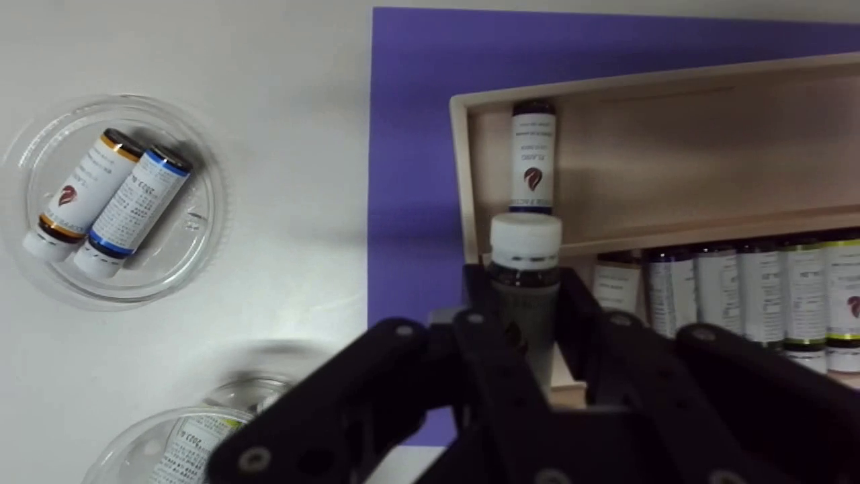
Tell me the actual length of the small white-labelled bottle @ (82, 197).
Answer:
3 inches.
